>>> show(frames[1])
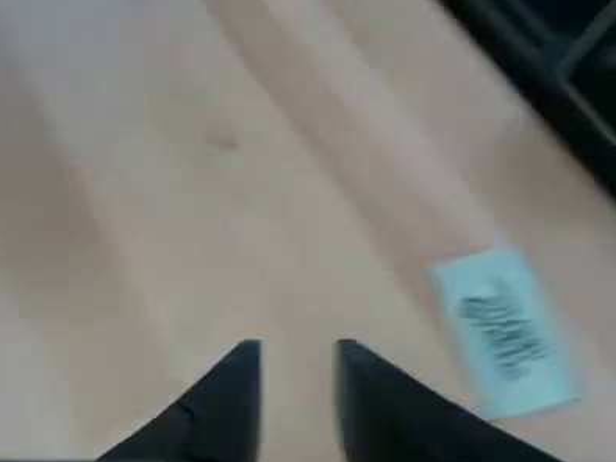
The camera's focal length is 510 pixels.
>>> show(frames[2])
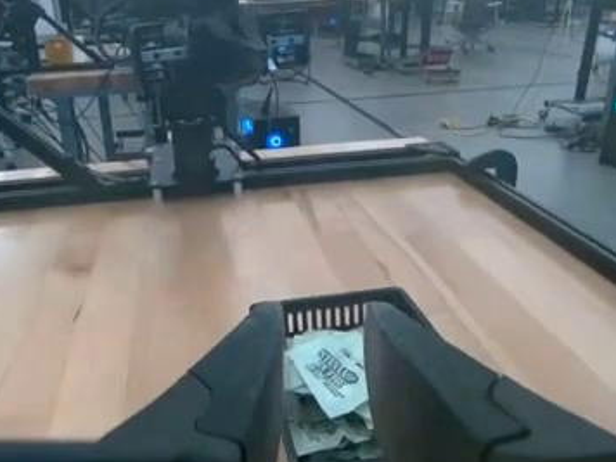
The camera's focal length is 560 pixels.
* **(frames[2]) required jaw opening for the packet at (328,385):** 1.3 inches
